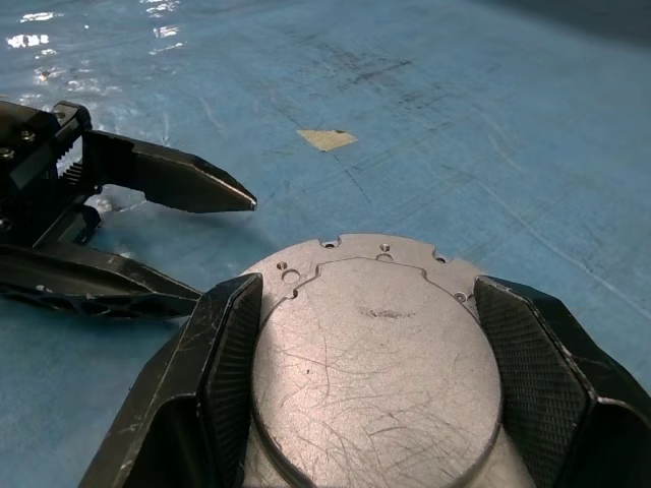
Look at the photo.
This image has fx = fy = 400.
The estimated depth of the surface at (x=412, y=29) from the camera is 33.1 cm.
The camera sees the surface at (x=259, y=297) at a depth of 10.0 cm.
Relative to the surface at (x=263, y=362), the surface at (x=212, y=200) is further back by 8.0 cm.
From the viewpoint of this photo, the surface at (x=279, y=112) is 24.8 cm away.
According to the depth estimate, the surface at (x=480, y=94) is 25.5 cm from the camera.
